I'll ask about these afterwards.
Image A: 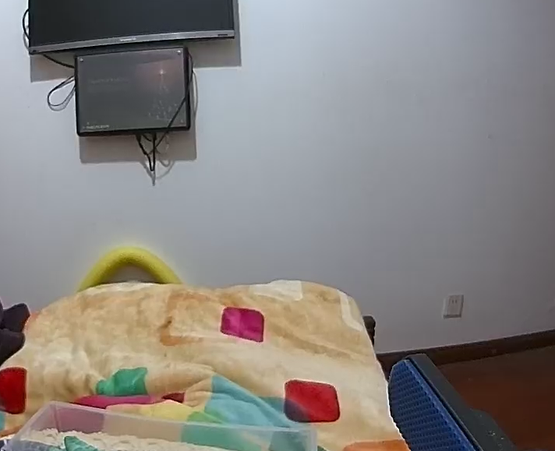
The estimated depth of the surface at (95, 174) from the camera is 1.60 metres.
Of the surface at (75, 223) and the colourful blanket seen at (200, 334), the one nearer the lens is the colourful blanket seen at (200, 334).
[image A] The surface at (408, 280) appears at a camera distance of 1.82 metres.
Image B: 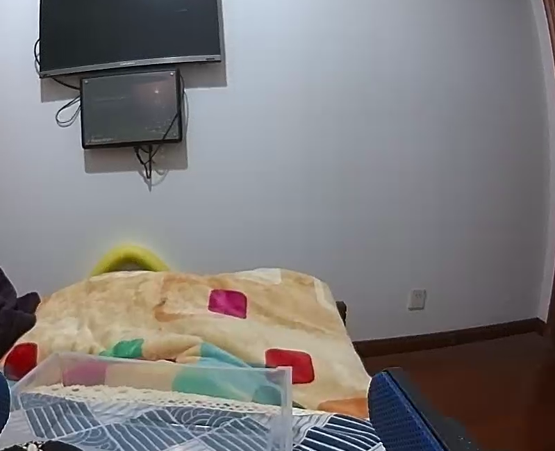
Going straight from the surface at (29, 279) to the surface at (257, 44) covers 1.37 metres.
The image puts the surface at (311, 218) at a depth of 1.76 metres.
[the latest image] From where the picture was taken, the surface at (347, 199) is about 1.77 metres away.
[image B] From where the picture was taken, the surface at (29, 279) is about 1.59 metres away.
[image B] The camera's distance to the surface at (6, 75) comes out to 1.45 metres.
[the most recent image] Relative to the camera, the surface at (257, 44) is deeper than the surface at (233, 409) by 1.18 metres.
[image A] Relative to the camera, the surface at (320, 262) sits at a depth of 1.76 metres.
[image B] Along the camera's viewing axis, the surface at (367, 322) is 1.88 metres out.
